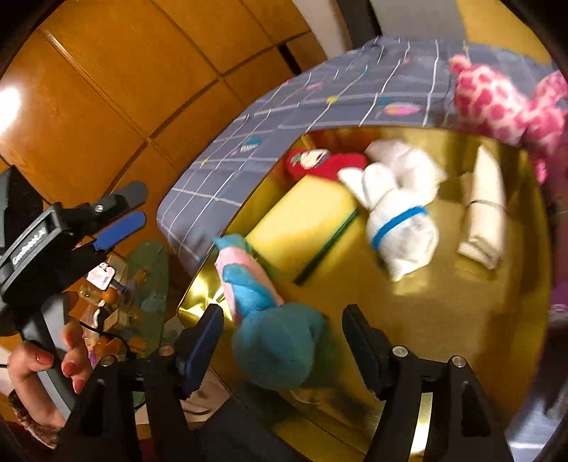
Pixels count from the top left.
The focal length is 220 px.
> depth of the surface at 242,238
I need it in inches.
8.3 in
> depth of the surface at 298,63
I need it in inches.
31.9 in
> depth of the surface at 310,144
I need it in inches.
10.3 in
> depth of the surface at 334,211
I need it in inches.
7.5 in
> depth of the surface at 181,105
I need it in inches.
23.6 in
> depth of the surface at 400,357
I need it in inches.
2.6 in
